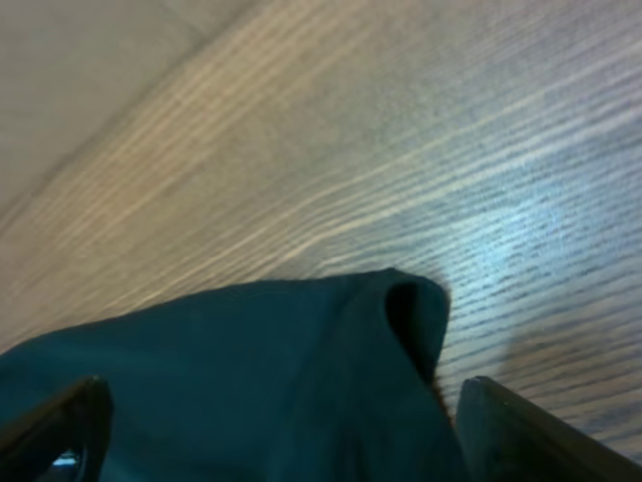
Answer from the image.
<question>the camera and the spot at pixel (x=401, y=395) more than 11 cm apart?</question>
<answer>yep</answer>
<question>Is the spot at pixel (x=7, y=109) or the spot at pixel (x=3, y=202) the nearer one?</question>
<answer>spot at pixel (x=7, y=109)</answer>
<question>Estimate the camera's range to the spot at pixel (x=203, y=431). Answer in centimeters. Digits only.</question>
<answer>23.4</answer>
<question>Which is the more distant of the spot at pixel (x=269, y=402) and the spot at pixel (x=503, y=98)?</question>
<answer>spot at pixel (x=269, y=402)</answer>
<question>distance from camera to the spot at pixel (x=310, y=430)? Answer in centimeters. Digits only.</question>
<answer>20.7</answer>
